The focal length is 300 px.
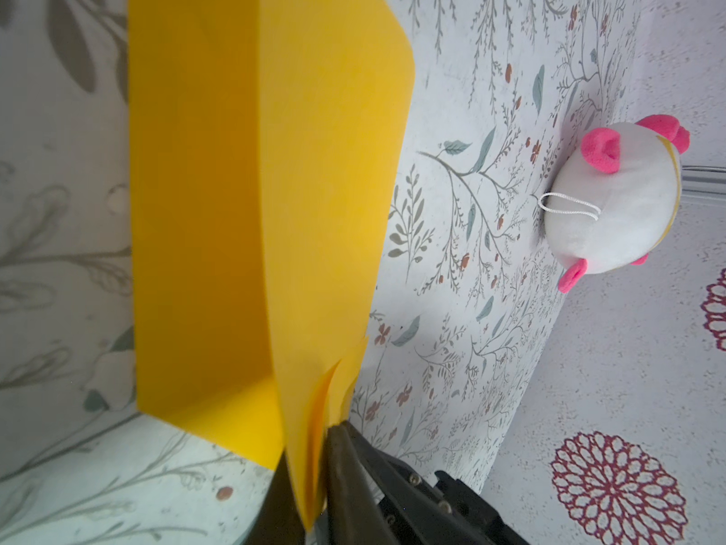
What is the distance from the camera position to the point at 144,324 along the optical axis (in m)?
0.069

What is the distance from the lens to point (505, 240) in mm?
269

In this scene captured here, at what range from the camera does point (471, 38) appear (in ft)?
0.475

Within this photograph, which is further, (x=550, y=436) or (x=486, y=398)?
(x=550, y=436)

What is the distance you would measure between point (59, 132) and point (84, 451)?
0.072 metres

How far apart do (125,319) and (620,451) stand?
805 mm

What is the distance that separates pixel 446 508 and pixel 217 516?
0.108 metres

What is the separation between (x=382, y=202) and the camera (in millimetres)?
128

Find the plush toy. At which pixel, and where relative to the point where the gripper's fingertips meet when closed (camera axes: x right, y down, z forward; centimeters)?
(609, 207), offset (20.4, -9.8, 17.5)

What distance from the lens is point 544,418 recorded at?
2.236ft

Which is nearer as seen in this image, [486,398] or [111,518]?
[111,518]

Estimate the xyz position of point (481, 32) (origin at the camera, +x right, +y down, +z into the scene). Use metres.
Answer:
(0.054, -0.104, 0.149)

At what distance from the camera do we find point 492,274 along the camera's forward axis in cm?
27.1

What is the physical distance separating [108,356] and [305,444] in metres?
0.054

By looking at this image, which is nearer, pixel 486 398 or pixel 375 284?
pixel 375 284

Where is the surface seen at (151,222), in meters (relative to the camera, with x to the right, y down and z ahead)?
(-0.048, -0.011, 0.064)

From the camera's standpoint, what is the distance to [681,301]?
628mm

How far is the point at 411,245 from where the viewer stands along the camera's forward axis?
0.160 meters
